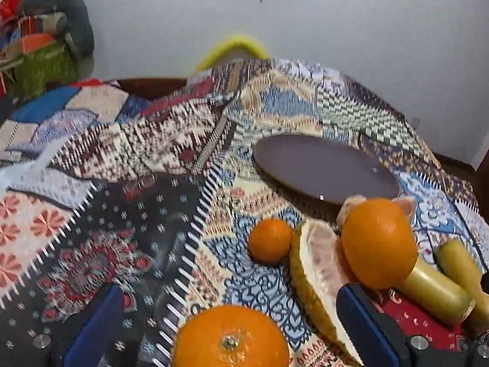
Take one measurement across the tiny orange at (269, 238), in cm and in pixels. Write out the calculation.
True span: about 3.6 cm
Edges: (265, 263), (274, 218)
Span in the image = sqrt((274 - 265)^2 + (263 - 218)^2) = 46 px
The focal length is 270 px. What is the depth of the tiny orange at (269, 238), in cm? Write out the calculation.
Distance = focal length * true span / span in the image = 270 * 3.6 / 46 = 21.1 cm
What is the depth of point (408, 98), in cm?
137.3
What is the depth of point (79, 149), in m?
0.315
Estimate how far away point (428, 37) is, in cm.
103.9
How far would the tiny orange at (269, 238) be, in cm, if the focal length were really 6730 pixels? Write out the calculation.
Distance = focal length * true span / span in the image = 6730 * 3.6 / 46 = 526.7 cm
